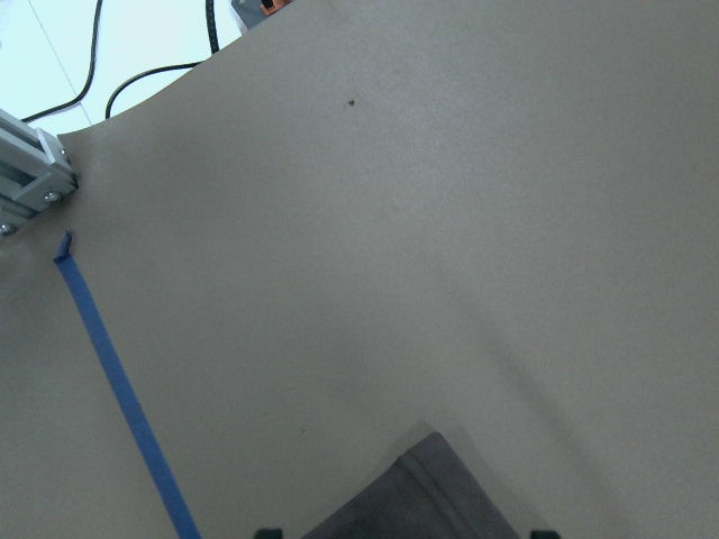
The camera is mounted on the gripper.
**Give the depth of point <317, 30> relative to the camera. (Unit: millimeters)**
I'd say 305 mm.

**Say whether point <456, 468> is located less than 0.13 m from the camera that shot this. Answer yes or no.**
No.

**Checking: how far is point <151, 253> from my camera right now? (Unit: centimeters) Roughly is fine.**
That's 29 cm.

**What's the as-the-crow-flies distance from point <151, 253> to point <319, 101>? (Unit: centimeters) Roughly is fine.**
Around 13 cm, point to point.

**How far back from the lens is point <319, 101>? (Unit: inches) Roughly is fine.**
Maybe 12 in.

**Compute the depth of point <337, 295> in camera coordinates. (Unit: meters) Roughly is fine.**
Point <337, 295> sits about 0.27 m away.

